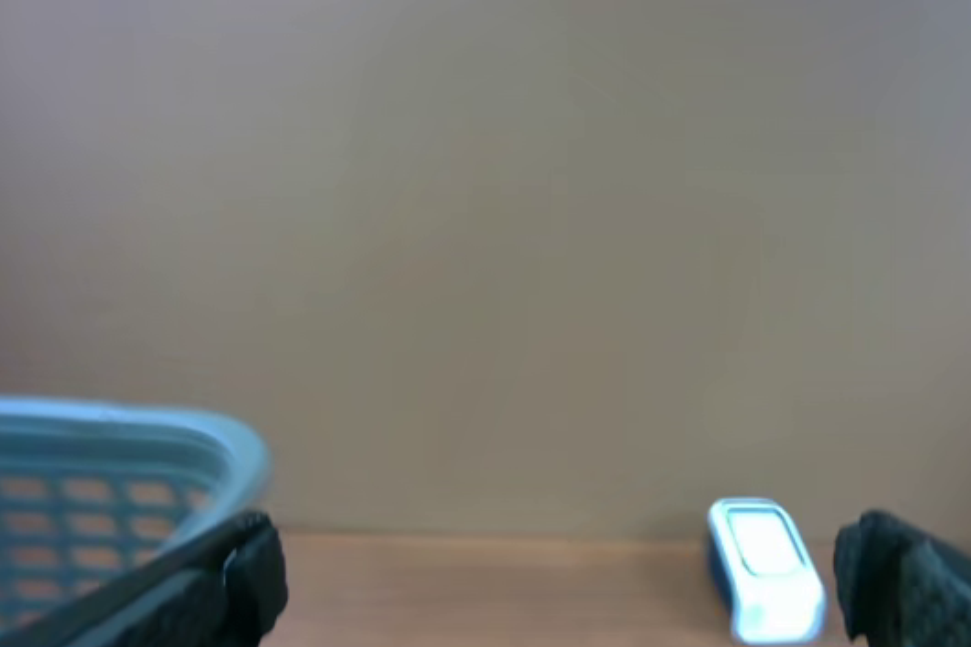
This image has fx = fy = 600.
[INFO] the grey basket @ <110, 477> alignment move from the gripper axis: Left: 26 centimetres, down: 15 centimetres
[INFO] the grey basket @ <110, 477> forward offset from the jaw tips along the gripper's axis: 19 centimetres
